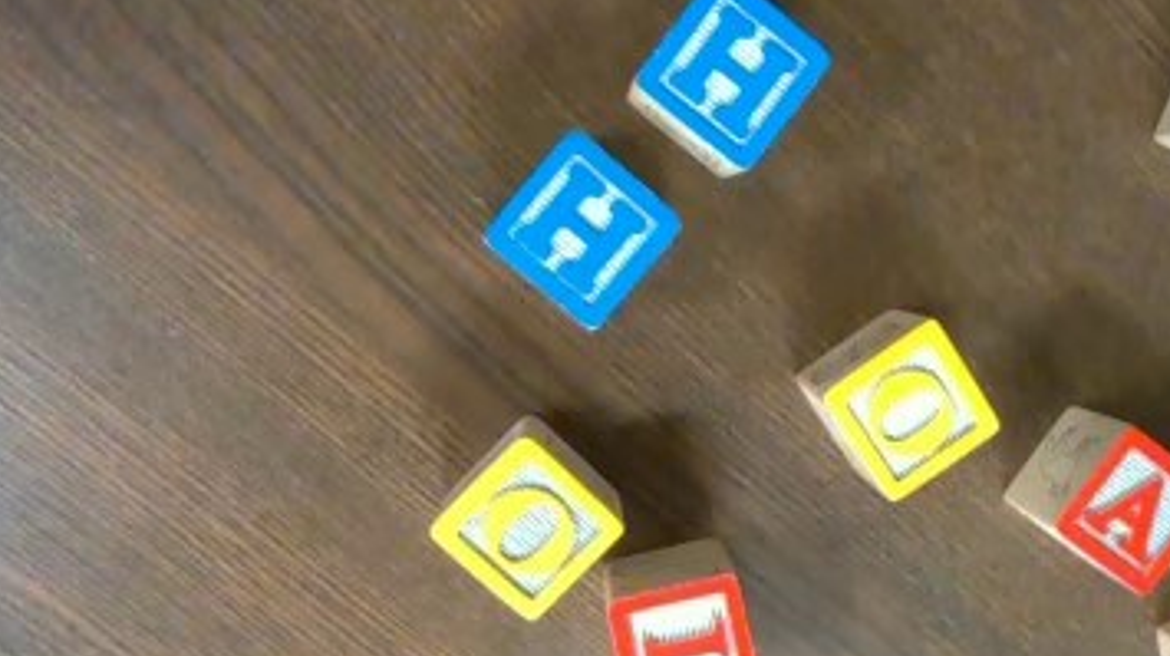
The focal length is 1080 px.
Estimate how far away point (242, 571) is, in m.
0.255
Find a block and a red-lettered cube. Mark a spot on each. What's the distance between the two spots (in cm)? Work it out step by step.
Block: at (532, 519), depth ≈ 23.0 cm
Red-lettered cube: at (680, 614), depth ≈ 23.7 cm
Offset in the image plane ≈ 3.8 cm
Depth offset = 23.7 - 23.0 = 0.7 cm
Distance = √(offset in the image plane² + depth offset²) = √(3.8² + 0.7²) = 3.9 cm
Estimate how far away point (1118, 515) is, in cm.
24.4
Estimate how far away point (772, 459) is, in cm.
26.5
